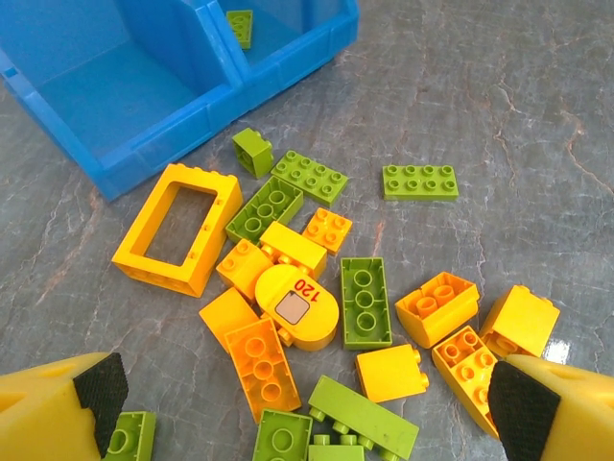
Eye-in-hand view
Query: The surface at x=479, y=45 or the surface at x=184, y=240: which one is farther away from the camera?
Result: The surface at x=479, y=45 sits farther back.
Query: The surface at x=138, y=250 or the surface at x=548, y=370: which one is farther away from the camera?
Result: The surface at x=138, y=250 sits farther back.
Query: The surface at x=269, y=373 or the surface at x=116, y=36: which one is farther away from the camera?
Result: The surface at x=116, y=36 sits farther back.
Query: What's the distance from my viewpoint to the surface at x=574, y=87? A rough figure will do.
Result: The surface at x=574, y=87 sits about 40cm away.
Query: Say how far the surface at x=269, y=373 is from the surface at x=184, y=240. A rough figure will do.
Result: Roughly 14cm.
